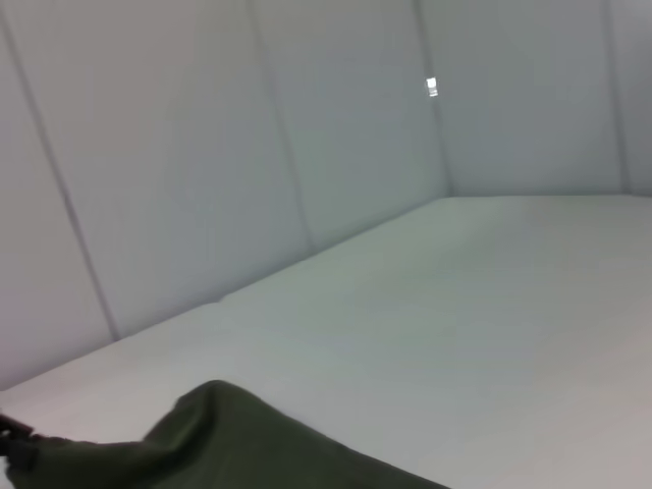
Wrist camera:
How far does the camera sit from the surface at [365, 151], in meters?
1.159
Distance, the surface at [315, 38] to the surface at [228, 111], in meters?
0.220
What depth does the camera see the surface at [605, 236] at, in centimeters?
86.4
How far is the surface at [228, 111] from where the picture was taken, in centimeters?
96.5
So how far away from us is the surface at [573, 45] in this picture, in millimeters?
1020
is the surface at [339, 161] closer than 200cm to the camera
yes
